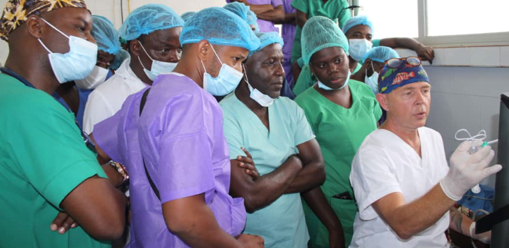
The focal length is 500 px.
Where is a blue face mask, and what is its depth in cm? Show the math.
Position in the image: (72, 58)
Endpoints: (48, 55), (95, 61)
Span in pixels = sqrt((95 - 48)^2 + (61 - 55)^2) = 47 px
Real span: about 15.2 cm
Distance from the camera = focal length * real span / span in pixels = 500 * 15.2 / 47 = 161.7 cm
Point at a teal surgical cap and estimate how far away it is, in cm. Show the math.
Position in the image: (218, 29)
Endpoints: (186, 24), (258, 39)
Span in pixels = sqrt((258 - 186)^2 + (39 - 24)^2) = 74 px
Real span: about 23.7 cm
Distance from the camera = focal length * real span / span in pixels = 500 * 23.7 / 74 = 160.1 cm
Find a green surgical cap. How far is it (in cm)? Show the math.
Position in the image: (321, 37)
Endpoints: (300, 41), (342, 31)
Span in pixels = sqrt((342 - 300)^2 + (41 - 31)^2) = 43 px
Real span: about 20.6 cm
Distance from the camera = focal length * real span / span in pixels = 500 * 20.6 / 43 = 239.5 cm
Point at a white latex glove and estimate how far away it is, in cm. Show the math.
Position in the image: (467, 170)
Endpoints: (444, 192), (490, 147)
Span in pixels = sqrt((490 - 444)^2 + (192 - 147)^2) = 64 px
Real span: about 18.2 cm
Distance from the camera = focal length * real span / span in pixels = 500 * 18.2 / 64 = 142.2 cm
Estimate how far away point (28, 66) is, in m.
1.48
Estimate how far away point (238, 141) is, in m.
1.87
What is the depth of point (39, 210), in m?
1.41
